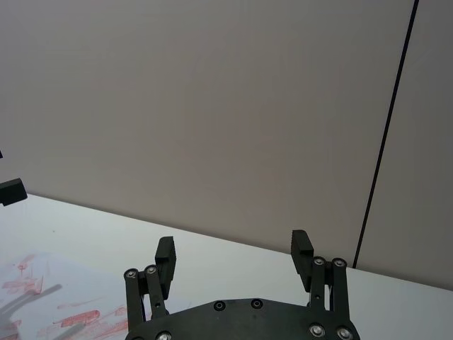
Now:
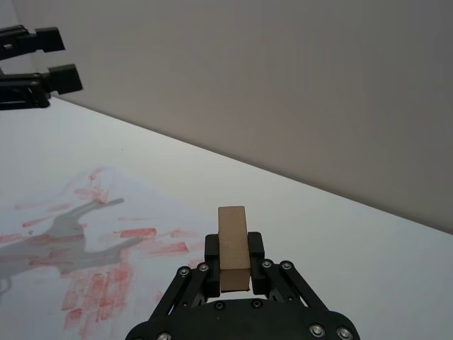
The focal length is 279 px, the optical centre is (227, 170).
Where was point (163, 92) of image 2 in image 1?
[95, 170]
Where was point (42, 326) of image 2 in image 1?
out of view
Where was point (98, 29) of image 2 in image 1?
[23, 114]
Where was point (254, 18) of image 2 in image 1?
[174, 108]
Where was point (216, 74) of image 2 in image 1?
[145, 153]
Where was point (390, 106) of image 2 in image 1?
[288, 173]
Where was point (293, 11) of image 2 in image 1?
[205, 105]
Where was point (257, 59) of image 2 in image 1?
[181, 140]
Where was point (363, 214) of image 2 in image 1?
[283, 262]
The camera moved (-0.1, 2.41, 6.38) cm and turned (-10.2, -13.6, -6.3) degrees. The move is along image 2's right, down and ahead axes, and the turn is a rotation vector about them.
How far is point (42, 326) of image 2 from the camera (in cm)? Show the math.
Same point in image 1: out of view, so can't triangulate
Depth ≈ 24.0 cm
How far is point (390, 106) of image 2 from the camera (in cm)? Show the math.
Same point in image 1: (288, 173)
Lens distortion: small
Corrected for the turn = (288, 173) rotated by (10.2, 13.6, 6.3) degrees = (366, 132)
Parallax in y = 132 - 106 = 26 px
Pixels from centre = 132 - 170 = -38 px
Depth = (focal length * move down - pixels from centre * move ahead) / parallax = (279 * 2.41 - (-38) * 6.38) / 26 = (672.39 - (-242.44)) / 26 = 914.83 / 26 = 35.2 cm
